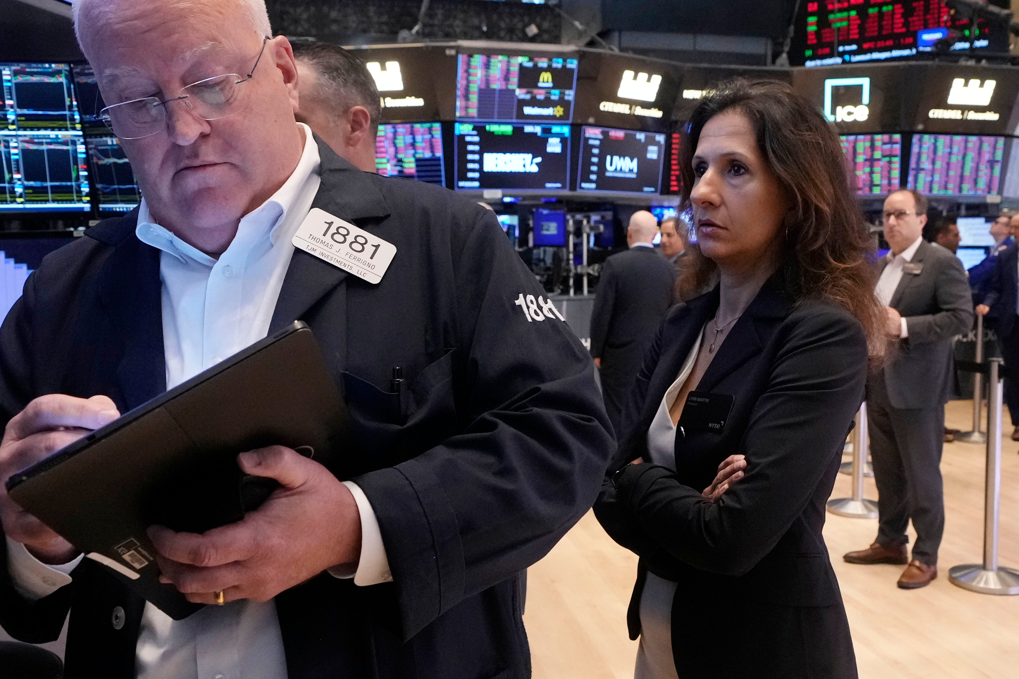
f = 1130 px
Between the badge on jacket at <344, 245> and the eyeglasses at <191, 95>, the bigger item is the eyeglasses.
